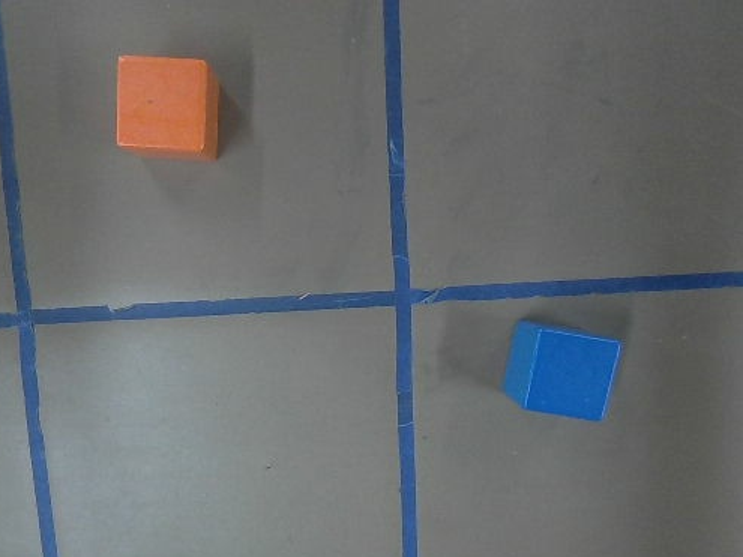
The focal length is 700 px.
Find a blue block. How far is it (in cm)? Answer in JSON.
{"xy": [562, 368], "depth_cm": 40.0}
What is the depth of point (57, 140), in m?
0.431
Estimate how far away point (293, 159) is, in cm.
43.3
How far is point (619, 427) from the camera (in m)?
0.458
